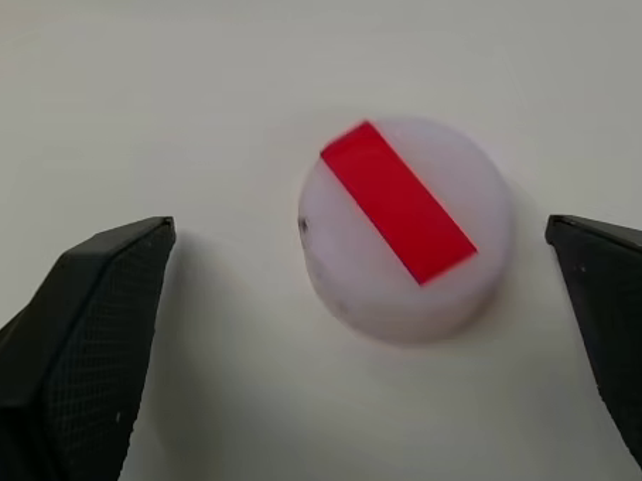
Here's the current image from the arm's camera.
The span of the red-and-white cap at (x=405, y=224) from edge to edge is 3.6 cm.
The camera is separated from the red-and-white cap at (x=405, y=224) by 9.3 cm.
